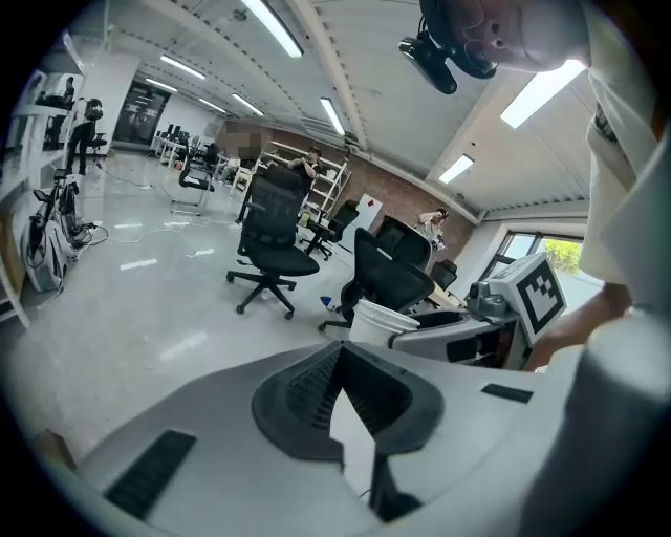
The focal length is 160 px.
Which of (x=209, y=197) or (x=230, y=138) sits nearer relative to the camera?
(x=209, y=197)

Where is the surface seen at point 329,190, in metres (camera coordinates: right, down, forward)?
(-0.205, -2.096, 4.152)

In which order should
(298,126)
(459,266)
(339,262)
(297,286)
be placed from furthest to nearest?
(298,126) → (459,266) → (339,262) → (297,286)

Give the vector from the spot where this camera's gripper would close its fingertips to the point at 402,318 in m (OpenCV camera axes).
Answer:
(0.054, -0.002, 0.031)

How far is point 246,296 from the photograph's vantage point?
1175 millimetres

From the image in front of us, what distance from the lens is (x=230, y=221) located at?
211.3 cm

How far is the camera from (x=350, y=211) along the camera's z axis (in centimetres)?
272.2

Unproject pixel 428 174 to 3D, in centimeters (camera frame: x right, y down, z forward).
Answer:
(220.2, -219.4, 318.9)

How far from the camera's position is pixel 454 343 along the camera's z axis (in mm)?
109

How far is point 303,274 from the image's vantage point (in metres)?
1.093

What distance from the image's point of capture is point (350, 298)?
1143 millimetres

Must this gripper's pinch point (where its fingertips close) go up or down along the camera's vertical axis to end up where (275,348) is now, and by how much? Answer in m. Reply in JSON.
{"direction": "down", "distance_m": 0.497}

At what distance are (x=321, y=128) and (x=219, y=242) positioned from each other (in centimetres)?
418.9

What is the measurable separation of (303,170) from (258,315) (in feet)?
7.569

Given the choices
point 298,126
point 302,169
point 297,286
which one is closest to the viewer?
point 297,286

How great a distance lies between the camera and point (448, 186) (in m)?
3.363

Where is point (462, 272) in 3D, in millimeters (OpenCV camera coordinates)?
(3114, 172, 3297)

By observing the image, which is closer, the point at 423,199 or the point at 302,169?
the point at 302,169

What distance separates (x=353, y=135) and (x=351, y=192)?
1.550 meters

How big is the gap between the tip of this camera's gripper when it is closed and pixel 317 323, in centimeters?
133.0

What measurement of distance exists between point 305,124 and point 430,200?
13.616ft

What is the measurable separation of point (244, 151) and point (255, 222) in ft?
17.982

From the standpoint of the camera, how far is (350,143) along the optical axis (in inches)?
147.74

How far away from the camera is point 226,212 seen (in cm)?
234.5

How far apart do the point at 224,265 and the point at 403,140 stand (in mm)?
3916

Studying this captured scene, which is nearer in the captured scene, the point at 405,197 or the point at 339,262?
the point at 339,262

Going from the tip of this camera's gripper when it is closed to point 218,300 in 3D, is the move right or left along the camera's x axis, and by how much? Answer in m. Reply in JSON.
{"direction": "left", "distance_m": 0.876}
